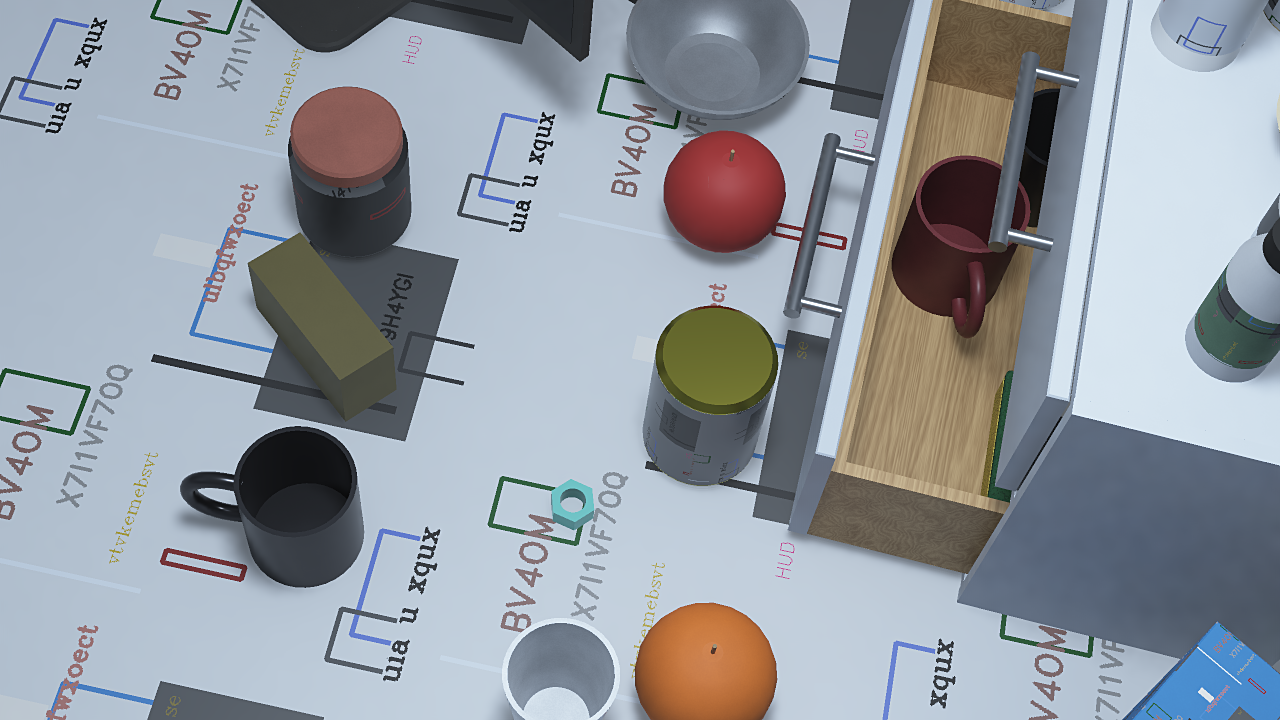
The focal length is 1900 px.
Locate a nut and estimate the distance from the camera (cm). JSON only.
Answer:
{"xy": [574, 492], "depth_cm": 119.9}

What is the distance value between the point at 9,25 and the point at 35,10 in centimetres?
2.1

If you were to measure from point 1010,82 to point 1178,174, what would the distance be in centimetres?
32.8

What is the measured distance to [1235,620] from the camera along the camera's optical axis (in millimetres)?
1119

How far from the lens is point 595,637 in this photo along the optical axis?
107.4 centimetres

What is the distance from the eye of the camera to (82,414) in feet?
3.962

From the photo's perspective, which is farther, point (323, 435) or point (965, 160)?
point (965, 160)

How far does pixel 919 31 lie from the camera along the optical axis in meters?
1.245

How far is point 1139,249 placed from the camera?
101.1cm

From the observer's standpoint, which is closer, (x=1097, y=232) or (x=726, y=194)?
(x=1097, y=232)

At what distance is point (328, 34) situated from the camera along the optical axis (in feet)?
4.430

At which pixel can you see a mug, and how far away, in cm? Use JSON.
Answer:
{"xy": [962, 221], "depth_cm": 129.9}

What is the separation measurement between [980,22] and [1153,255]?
343 millimetres

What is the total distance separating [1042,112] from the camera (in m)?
1.280

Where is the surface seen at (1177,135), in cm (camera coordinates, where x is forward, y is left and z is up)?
(104.8, -29.6, 12.4)

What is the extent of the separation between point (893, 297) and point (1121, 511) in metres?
0.288

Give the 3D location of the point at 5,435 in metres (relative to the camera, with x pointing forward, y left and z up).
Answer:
(1.197, 0.399, -0.047)

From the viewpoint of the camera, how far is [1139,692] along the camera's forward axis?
1.172m
